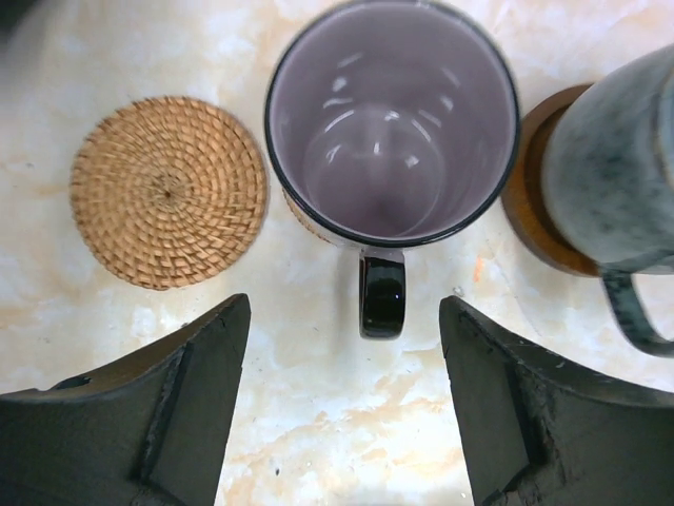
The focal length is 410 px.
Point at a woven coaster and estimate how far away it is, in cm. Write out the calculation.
Location: (170, 179)
Edge pixels: (74, 215), (264, 167)
Size in the image = sqrt((264 - 74)^2 + (215 - 167)^2) = 196 px
Actual size: about 10.7 cm
Depth = focal length * actual size / size in the image = 410 * 10.7 / 196 = 22.4 cm
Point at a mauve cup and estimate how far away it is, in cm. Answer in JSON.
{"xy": [392, 113], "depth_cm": 20.8}
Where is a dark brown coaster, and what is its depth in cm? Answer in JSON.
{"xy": [528, 215], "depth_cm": 22.3}
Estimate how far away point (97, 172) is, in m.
0.224
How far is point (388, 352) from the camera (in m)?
0.226
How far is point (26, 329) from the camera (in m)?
0.223
